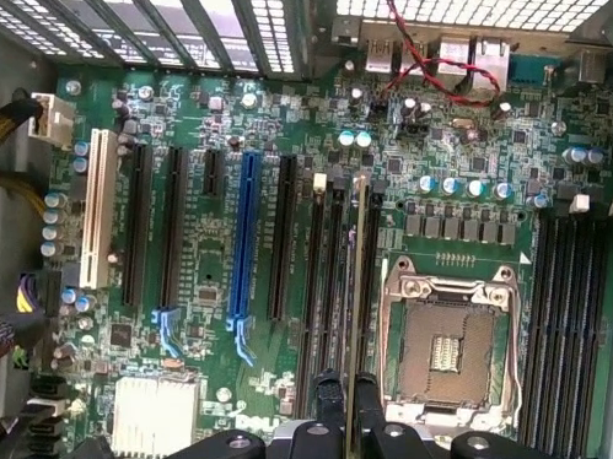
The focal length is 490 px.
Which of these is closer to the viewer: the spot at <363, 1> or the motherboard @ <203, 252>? spot at <363, 1>
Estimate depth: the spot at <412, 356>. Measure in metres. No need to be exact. 0.26
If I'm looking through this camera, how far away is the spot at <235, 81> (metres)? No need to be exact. 0.27
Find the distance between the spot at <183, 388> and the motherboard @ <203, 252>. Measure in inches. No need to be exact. 3
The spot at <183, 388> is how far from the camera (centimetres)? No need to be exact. 26
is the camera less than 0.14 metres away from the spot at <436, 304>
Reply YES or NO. NO
